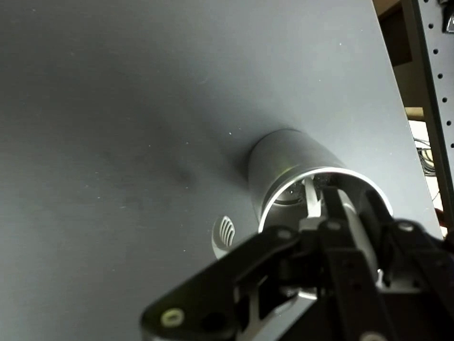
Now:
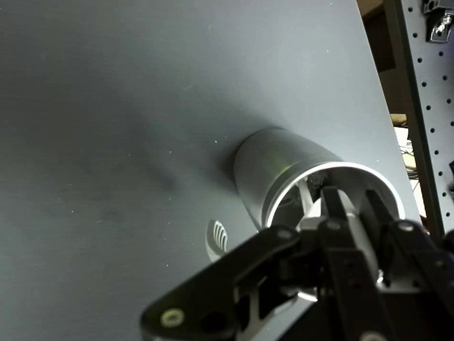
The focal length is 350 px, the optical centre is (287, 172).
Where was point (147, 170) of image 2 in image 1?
[165, 160]
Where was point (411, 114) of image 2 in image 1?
[427, 106]
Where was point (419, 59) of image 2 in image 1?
[435, 51]
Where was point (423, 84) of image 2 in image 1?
[439, 76]
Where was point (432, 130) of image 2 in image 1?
[448, 123]
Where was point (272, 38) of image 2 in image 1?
[284, 32]
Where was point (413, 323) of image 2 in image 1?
on the gripper
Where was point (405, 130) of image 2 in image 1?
[422, 124]
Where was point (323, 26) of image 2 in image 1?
[335, 18]
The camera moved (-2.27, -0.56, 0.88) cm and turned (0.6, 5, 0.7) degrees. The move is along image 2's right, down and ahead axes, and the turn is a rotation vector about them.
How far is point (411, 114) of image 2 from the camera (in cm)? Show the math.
Same point in image 1: (427, 106)
Lens distortion: small
Corrected for the turn = (427, 106) rotated by (-0.6, -5, -0.7) degrees = (392, 110)
Shift in x = 392 - 411 = -19 px
Pixels from centre = 392 - 287 = 105 px
Depth = (focal length * move right - pixels from centre * move ahead) / shift = (350 * (-2.27) - 105 * 0.88) / (-19) = (-794.5 - 92.4) / (-19) = -886.9 / (-19) = 46.7 cm
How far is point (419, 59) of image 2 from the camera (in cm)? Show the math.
Same point in image 1: (435, 51)
Lens distortion: small
Corrected for the turn = (435, 51) rotated by (-0.6, -5, -0.7) degrees = (398, 57)
Shift in x = 398 - 419 = -21 px
Pixels from centre = 398 - 287 = 111 px
Depth = (focal length * move right - pixels from centre * move ahead) / shift = (350 * (-2.27) - 111 * 0.88) / (-21) = (-794.5 - 97.68) / (-21) = -892.18 / (-21) = 42.5 cm
